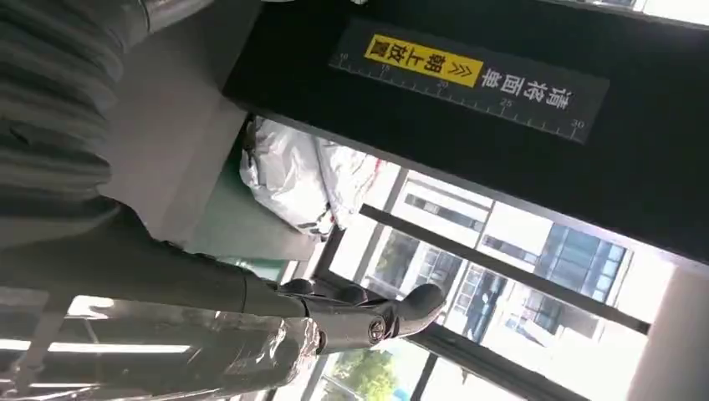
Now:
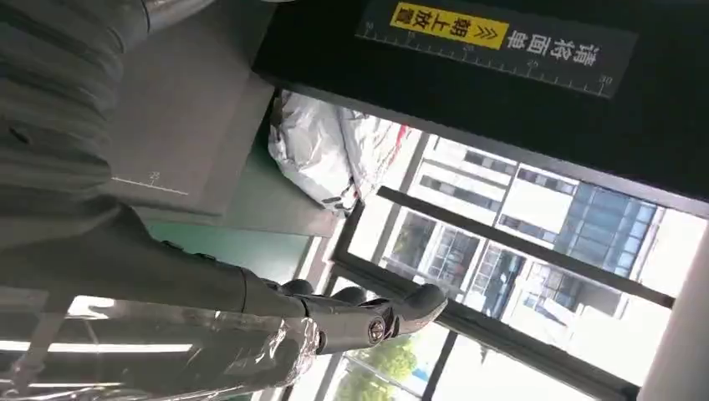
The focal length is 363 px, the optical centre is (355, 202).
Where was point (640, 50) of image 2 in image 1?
[611, 96]
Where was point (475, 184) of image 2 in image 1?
[458, 204]
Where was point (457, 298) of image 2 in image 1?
[439, 320]
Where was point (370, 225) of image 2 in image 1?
[352, 244]
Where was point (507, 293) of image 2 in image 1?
[489, 314]
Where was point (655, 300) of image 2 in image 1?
[631, 325]
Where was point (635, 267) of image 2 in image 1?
[612, 291]
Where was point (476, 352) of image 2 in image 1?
[458, 373]
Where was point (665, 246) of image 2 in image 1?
[641, 270]
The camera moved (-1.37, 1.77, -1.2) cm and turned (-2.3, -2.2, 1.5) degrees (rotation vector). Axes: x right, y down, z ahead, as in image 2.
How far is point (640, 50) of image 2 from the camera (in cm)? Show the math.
In image 1: (611, 96)
Lens distortion: small
Without the rotation = (611, 96) rotated by (2.3, 2.2, -1.5) degrees = (633, 70)
Parallax in y = 70 − 50 = 20 px
Pixels from centre = 70 − 202 = -132 px
Depth = (focal length × move down − pixels from centre × move ahead) ÷ parallax = (363 × 1.77 − (-132) × (-1.2)) ÷ 20 = (642.51 − 158.4) ÷ 20 = 484.11 ÷ 20 = 24.2 cm
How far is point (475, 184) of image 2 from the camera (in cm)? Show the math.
In image 1: (458, 204)
Lens distortion: small
Without the rotation = (458, 204) rotated by (2.3, 2.2, -1.5) degrees = (473, 186)
Parallax in x = 473 − 475 = -2 px, too small to triangulate
Depth by eye ≈ 257.6 cm
